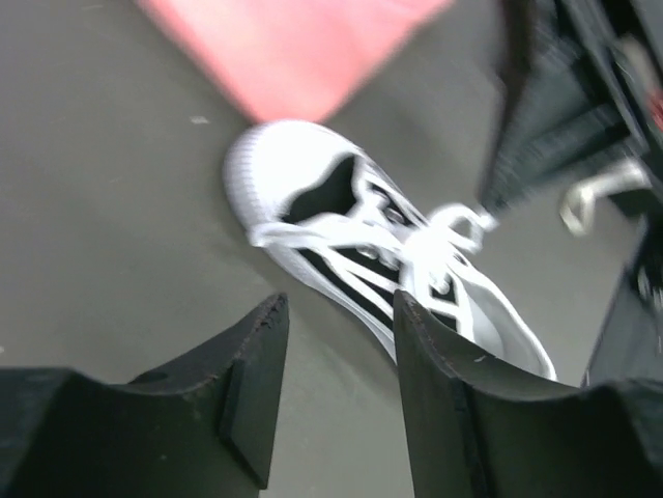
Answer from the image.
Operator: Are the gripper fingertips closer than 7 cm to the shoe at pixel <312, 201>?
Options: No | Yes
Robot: No
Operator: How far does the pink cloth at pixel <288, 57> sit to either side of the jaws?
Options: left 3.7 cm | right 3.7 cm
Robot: left 3.7 cm
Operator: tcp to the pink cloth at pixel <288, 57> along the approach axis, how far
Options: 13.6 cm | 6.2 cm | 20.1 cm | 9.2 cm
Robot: 20.1 cm
